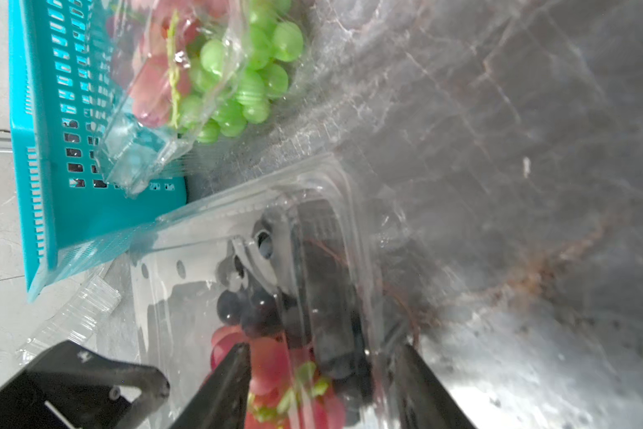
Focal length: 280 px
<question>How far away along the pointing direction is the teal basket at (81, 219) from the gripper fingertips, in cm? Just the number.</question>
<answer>10.4</answer>
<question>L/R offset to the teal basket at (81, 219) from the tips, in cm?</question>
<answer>left: 17.2</answer>
